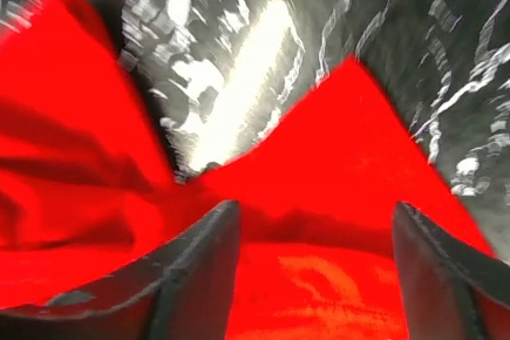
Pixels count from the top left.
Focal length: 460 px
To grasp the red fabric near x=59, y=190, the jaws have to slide left.
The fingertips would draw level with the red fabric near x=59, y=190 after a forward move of 2 inches.
